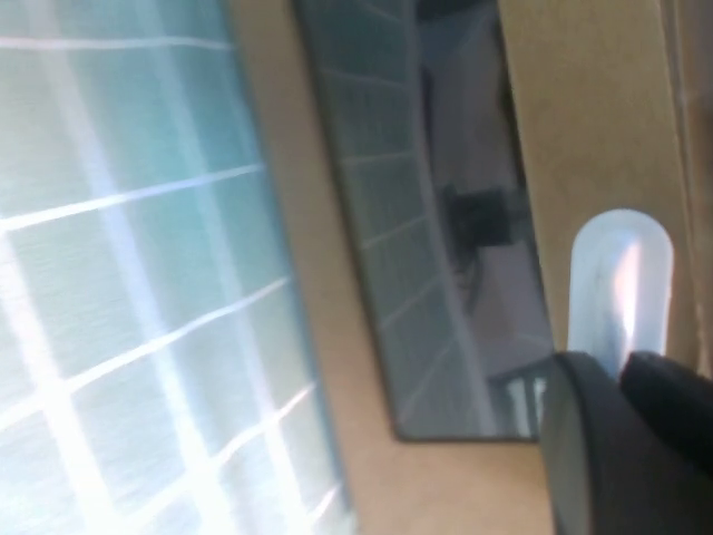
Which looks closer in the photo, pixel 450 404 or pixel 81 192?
pixel 81 192

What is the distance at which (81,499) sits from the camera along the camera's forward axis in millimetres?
195

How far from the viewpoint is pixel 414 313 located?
0.871ft

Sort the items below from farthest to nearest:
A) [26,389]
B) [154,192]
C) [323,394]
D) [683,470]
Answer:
[323,394] → [154,192] → [26,389] → [683,470]

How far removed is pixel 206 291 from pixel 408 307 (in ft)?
0.257

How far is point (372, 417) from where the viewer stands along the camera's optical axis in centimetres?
28.2

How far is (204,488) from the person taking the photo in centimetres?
23.4

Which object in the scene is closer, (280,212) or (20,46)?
(20,46)

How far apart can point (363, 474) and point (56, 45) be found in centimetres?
20.3

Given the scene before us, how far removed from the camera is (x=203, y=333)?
0.242 meters

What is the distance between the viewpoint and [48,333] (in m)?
0.192

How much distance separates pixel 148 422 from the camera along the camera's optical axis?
217 mm

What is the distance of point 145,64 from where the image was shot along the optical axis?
9.20 inches

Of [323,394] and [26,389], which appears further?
[323,394]

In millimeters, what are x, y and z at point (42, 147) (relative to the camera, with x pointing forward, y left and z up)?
(198, 89, 37)

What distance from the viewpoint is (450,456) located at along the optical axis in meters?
0.269

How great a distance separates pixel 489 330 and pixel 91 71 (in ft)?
0.540

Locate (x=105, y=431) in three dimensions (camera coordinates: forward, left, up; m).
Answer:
(0.204, 0.073, -0.047)

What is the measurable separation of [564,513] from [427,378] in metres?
0.163

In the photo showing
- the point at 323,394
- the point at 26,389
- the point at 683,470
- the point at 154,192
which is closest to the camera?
the point at 683,470

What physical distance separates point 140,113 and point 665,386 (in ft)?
0.622

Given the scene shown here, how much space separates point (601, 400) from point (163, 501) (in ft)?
0.552

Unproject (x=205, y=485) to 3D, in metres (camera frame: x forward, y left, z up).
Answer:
(0.234, 0.049, -0.073)
